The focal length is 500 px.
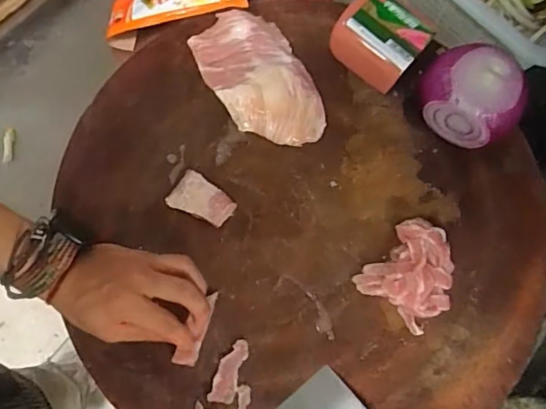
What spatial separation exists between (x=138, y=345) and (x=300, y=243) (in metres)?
0.175

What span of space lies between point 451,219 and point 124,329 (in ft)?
1.075

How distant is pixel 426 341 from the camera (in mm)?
470

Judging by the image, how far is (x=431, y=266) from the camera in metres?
0.463

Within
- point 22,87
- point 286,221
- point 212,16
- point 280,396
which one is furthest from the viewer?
point 22,87

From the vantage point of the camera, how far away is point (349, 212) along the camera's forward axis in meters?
0.498

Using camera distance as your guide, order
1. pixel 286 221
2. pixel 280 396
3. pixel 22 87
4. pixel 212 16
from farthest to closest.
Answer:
pixel 22 87
pixel 212 16
pixel 286 221
pixel 280 396

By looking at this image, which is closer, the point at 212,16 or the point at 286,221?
the point at 286,221

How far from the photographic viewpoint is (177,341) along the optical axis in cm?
42.7

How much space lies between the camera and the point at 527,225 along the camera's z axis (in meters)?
0.506

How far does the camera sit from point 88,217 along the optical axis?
0.480 m

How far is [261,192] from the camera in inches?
19.53

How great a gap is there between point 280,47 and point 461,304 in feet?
1.047

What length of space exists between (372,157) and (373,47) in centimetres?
10.9

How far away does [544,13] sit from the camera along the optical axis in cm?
64.7

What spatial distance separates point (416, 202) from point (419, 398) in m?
0.186

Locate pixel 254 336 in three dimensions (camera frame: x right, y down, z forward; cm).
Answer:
(-1.7, 12.0, 45.6)

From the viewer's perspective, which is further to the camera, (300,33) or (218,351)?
(300,33)

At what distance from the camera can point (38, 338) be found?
3.960 ft

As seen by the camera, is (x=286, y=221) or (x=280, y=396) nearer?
(x=280, y=396)

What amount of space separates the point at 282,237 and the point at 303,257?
0.092 feet

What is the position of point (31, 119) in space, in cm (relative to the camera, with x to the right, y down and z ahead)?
(-28.8, -10.1, 59.6)

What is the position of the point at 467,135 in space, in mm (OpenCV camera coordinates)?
(191, -68, 491)
